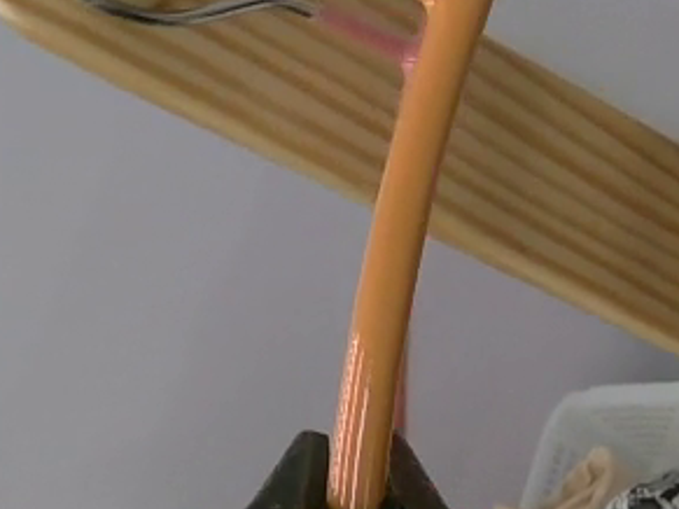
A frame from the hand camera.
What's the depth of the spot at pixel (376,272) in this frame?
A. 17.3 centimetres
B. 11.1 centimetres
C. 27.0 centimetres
B. 11.1 centimetres
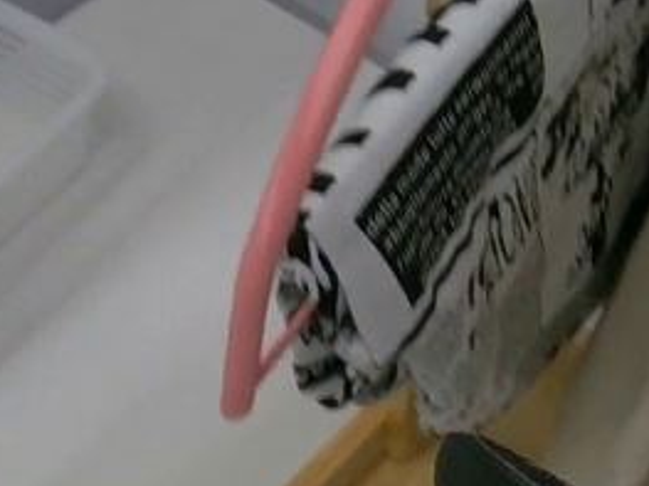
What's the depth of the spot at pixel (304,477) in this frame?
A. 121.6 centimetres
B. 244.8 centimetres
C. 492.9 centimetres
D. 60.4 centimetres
D. 60.4 centimetres
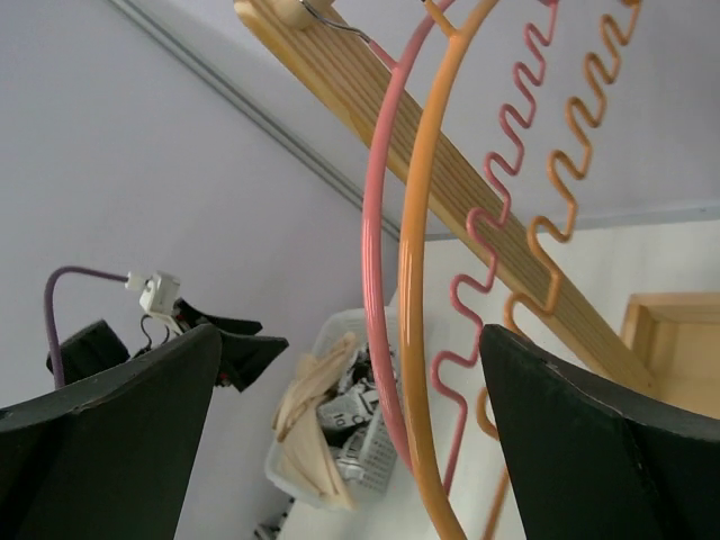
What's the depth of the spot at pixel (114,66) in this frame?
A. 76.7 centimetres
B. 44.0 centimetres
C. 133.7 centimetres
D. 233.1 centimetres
A. 76.7 centimetres
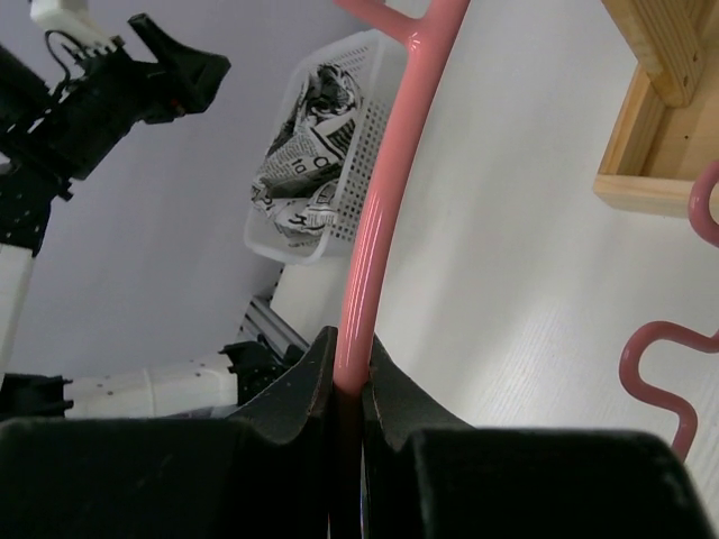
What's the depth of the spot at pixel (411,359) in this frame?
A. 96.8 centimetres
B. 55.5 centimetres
B. 55.5 centimetres
